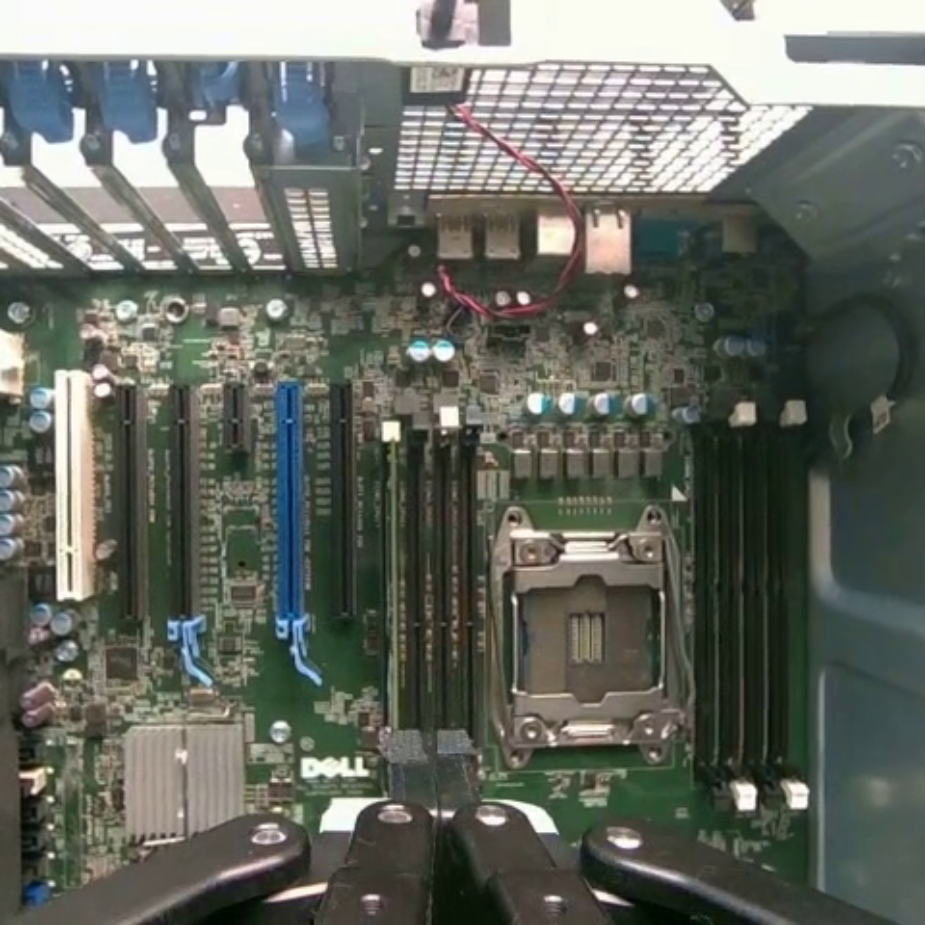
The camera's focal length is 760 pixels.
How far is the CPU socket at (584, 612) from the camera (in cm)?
30.2
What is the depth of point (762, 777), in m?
0.30
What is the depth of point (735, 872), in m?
0.09
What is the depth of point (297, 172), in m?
0.20
